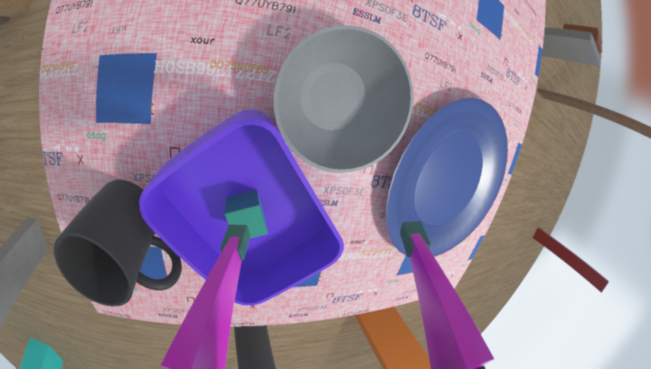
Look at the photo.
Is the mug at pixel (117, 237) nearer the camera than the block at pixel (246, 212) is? Yes
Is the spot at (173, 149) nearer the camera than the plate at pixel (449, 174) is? Yes
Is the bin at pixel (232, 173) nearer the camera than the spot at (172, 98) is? No
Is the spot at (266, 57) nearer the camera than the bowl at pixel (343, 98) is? Yes
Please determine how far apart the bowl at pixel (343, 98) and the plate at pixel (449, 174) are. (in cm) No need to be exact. ~19 centimetres
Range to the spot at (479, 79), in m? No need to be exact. ~0.26 metres
